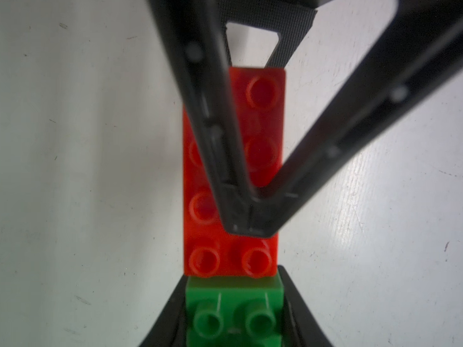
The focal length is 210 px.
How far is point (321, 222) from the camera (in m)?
0.21
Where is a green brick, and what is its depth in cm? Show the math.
Location: (233, 305)
Opposite edges: (186, 310), (281, 310)
Size in the image = 281 - 186 = 95 px
Physical size ≈ 3.1 cm
Distance from the camera = focal length · physical size / size in the image = 210 · 3.1 / 95 = 6.9 cm
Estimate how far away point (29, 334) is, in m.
0.22
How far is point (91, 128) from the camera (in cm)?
19.9
